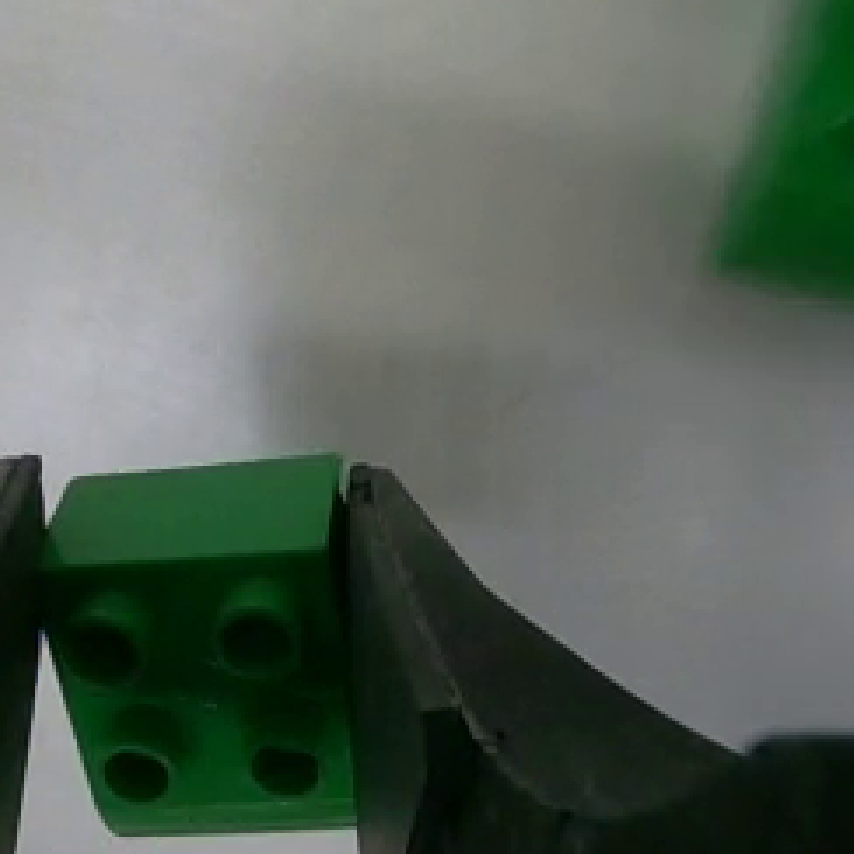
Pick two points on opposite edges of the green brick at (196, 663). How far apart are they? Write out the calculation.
Real span ≈ 3.8 cm
Opposite edges: (190, 471), (202, 831)
Span in the image = √((202 − 190)² + (831 − 471)²) = 360 px
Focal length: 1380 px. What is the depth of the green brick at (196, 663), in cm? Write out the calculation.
Depth = focal length × real span / span in the image = 1380 × 3.8 / 360 = 14.6 cm
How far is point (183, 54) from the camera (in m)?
0.185
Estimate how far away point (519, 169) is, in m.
0.182
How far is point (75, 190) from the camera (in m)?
0.194
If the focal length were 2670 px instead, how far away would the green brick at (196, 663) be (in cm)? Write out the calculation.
Depth = focal length × real span / span in the image = 2670 × 3.8 / 360 = 28.2 cm
